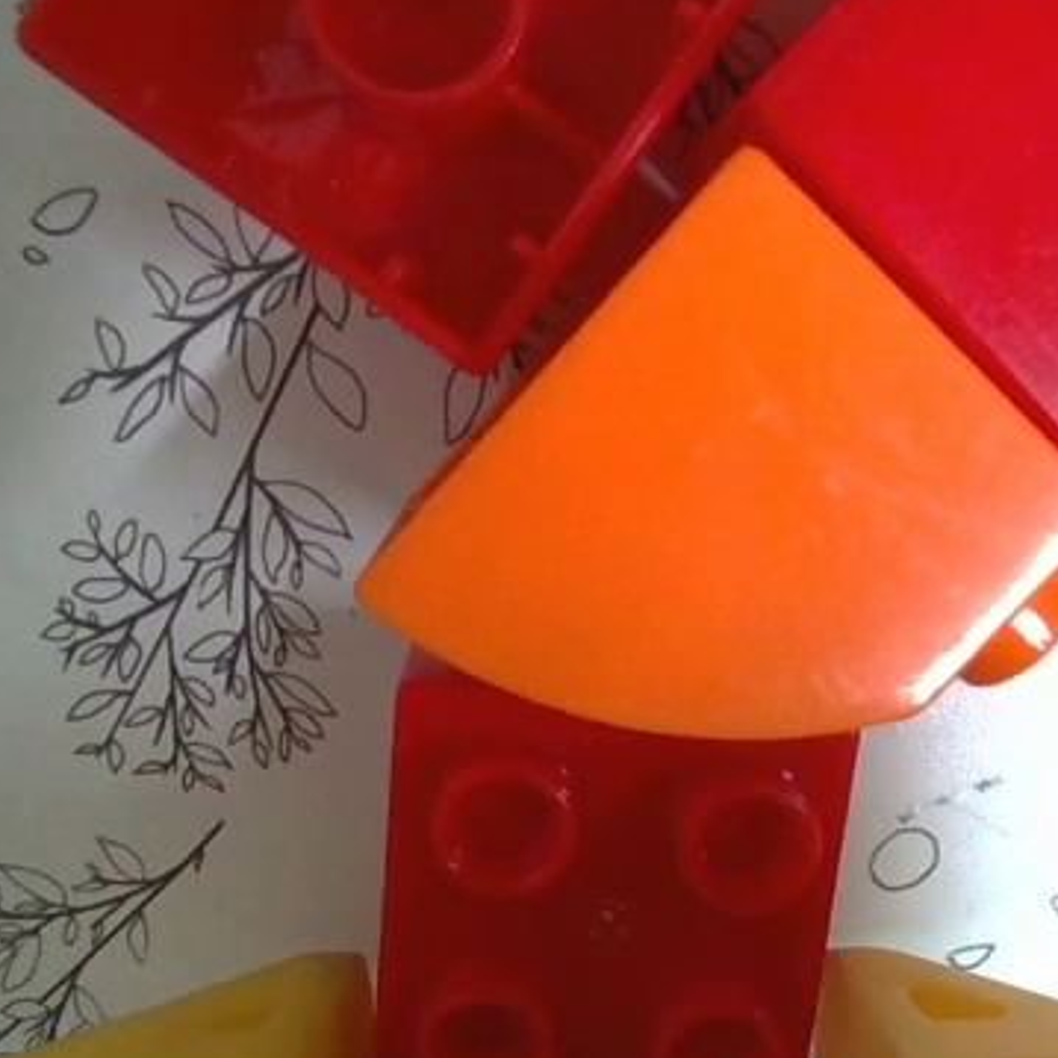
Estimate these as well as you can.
the orange curved lego near (758, 508) grasp width (inches) ... 1.1
the orange curved lego near (758, 508) camera range (inches) ... 2.4
